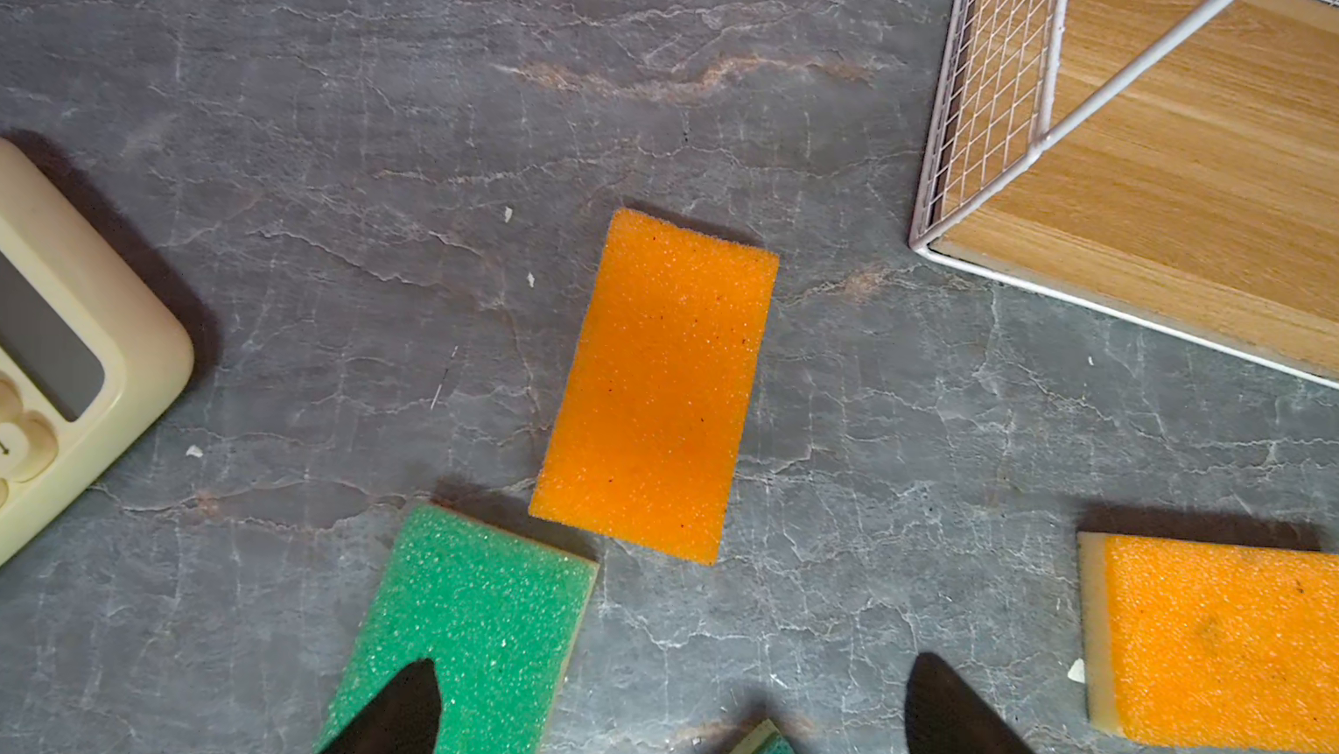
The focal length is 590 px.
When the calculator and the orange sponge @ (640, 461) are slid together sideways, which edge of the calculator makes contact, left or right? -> right
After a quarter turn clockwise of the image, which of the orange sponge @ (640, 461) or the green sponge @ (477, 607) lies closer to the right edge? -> the orange sponge
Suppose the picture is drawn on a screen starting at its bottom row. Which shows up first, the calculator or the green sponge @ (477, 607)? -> the green sponge
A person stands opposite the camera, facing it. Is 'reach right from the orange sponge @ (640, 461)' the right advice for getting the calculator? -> yes
